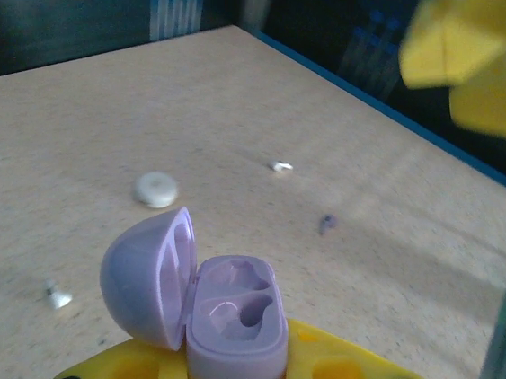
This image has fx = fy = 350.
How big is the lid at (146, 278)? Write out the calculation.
Real span ~ 2.8 cm
Edges: (134, 337), (159, 215)
Span in the image = sqrt((159 - 134)**2 + (337 - 215)**2) = 125 px
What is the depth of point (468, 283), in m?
0.436
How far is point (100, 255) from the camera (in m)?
0.352
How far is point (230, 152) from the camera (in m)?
0.504
